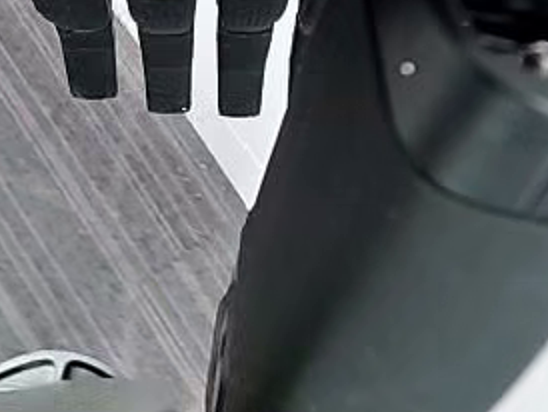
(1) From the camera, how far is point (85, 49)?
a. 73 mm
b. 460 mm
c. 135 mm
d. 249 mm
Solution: c
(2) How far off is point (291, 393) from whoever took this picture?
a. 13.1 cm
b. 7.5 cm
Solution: b
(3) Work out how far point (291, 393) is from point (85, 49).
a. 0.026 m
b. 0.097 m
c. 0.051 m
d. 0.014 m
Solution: b
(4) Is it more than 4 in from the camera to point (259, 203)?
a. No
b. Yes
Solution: a
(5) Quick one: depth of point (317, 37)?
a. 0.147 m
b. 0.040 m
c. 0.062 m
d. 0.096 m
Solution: c
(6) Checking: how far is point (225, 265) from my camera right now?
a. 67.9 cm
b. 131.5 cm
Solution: a
